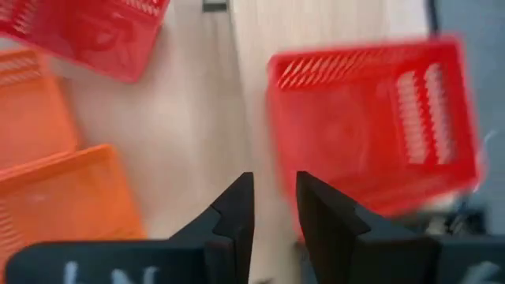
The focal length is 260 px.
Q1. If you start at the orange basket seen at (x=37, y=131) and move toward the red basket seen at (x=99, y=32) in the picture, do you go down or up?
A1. up

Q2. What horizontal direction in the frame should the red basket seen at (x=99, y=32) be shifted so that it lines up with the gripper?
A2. right

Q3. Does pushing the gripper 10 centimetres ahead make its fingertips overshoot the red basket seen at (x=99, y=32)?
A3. no

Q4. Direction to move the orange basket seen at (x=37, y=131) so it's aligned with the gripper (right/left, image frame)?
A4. right

